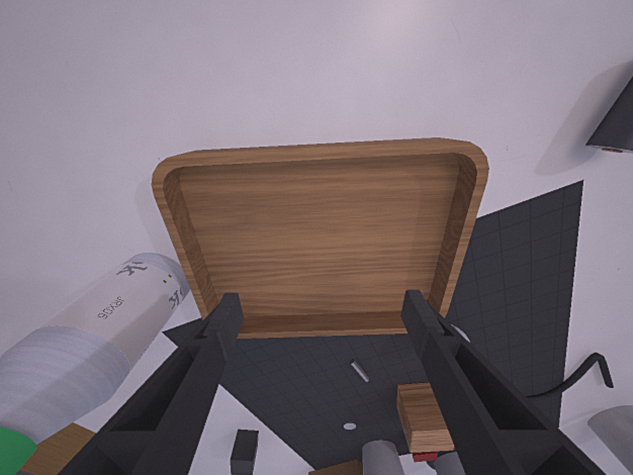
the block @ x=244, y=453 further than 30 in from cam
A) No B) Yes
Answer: A) No
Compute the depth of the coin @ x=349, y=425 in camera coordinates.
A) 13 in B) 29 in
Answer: A) 13 in
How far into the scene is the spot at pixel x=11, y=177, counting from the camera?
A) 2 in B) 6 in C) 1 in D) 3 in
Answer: B) 6 in
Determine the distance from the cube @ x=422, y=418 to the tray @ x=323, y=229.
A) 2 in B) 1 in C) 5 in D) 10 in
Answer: D) 10 in
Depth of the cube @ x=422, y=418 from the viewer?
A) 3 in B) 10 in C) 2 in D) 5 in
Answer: B) 10 in
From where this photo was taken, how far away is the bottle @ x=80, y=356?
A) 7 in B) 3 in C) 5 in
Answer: C) 5 in
